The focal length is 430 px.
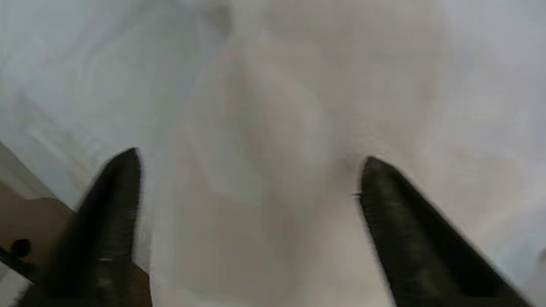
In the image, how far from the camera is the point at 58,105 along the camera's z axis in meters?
0.229

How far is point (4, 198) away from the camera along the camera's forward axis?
28.48 inches

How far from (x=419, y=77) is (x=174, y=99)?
0.414 ft

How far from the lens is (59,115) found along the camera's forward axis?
0.230 metres

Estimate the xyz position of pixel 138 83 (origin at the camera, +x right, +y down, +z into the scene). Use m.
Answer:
(-0.072, -0.037, 0.225)

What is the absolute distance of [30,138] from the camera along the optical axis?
255 mm

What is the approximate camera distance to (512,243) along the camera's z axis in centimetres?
17.9

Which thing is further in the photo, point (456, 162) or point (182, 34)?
point (182, 34)

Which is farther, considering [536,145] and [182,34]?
[182,34]

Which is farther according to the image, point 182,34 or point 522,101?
point 182,34

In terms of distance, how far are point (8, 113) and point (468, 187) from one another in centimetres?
25.0

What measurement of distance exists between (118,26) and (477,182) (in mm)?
185

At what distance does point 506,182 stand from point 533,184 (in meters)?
0.015

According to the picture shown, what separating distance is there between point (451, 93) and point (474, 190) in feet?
0.128

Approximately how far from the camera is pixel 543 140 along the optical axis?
0.184m

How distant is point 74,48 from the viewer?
0.736 feet

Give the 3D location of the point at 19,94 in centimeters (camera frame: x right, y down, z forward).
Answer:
(-14.5, -3.4, 23.2)

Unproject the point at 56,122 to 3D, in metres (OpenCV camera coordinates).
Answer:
(-0.123, -0.018, 0.232)

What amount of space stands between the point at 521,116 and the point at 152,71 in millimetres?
168

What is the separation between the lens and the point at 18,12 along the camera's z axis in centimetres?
22.3

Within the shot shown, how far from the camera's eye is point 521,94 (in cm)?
17.9
